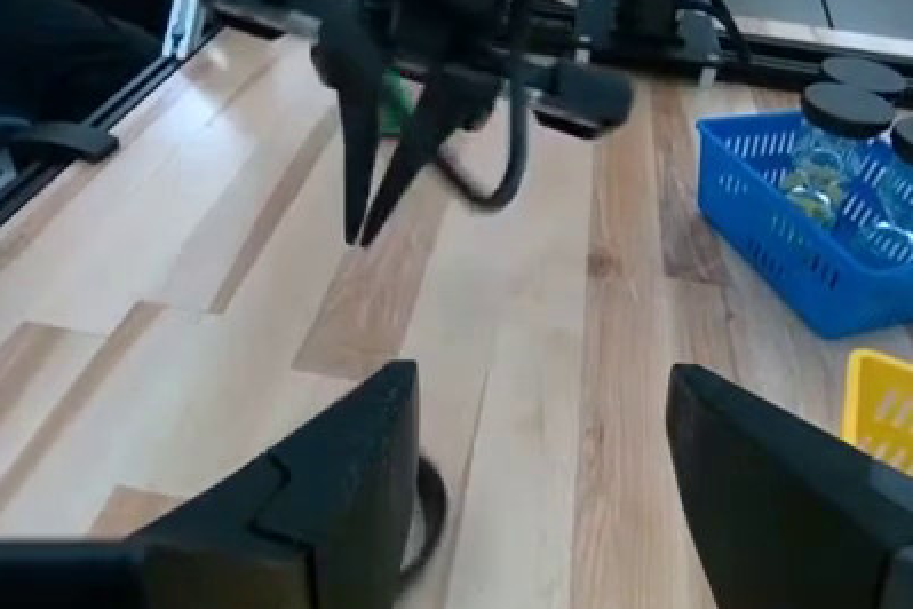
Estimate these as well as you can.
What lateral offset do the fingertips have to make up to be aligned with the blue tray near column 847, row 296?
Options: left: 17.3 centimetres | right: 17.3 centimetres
right: 17.3 centimetres

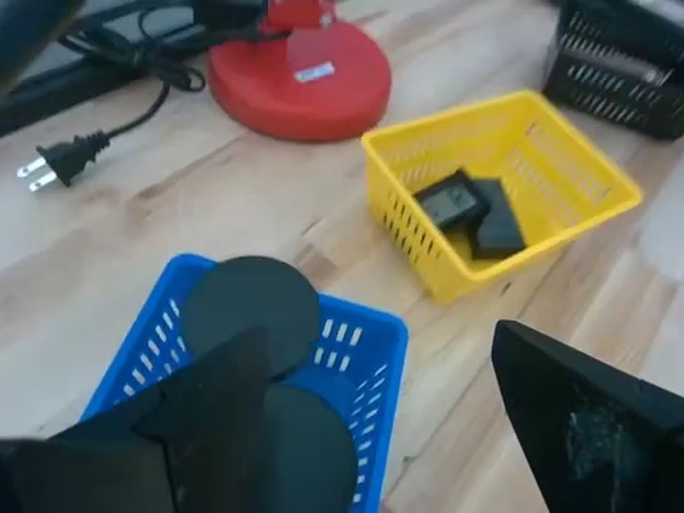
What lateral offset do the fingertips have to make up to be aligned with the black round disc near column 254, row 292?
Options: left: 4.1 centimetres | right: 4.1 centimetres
left: 4.1 centimetres

